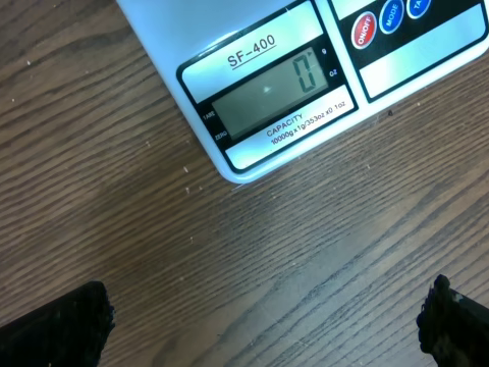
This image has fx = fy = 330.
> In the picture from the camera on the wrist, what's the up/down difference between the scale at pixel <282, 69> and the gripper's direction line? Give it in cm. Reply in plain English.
Just 5.3 cm up.
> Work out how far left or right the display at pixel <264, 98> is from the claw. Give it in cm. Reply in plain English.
From here, 0.3 cm left.
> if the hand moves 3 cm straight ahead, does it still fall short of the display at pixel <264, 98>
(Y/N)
Y
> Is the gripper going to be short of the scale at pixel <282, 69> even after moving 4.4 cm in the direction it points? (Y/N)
Y
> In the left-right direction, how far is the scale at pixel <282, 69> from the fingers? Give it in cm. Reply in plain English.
0.5 cm right, more or less.
